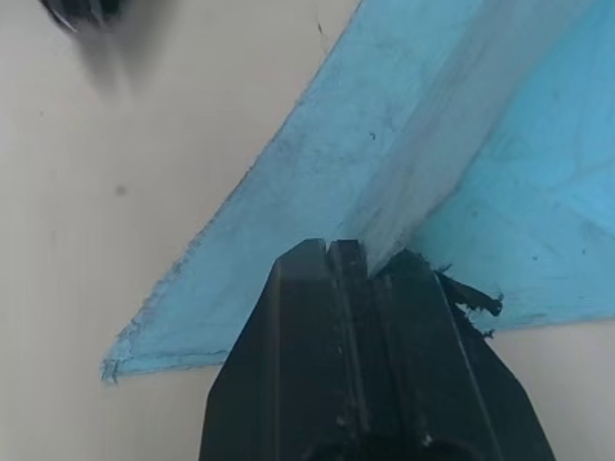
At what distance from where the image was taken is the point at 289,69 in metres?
0.12

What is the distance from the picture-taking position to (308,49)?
116 mm

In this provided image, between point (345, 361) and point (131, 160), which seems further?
point (131, 160)

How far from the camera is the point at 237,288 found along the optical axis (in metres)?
0.10

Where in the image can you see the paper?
(569,68)

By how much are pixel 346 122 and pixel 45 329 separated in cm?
6.8

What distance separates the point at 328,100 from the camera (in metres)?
0.11

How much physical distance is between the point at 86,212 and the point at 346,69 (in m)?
0.06

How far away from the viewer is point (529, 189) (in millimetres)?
97

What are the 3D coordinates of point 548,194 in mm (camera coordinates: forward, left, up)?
(97, -38, 6)

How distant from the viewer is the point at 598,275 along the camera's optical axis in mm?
93

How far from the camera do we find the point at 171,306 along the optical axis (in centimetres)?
10.3

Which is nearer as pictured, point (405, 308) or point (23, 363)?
point (405, 308)

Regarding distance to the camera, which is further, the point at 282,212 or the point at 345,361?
the point at 282,212

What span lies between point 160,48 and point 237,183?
37mm

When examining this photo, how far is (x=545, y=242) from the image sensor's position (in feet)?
0.32

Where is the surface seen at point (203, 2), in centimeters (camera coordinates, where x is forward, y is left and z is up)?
(12.6, 2.2, 4.8)

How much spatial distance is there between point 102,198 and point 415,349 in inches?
2.99
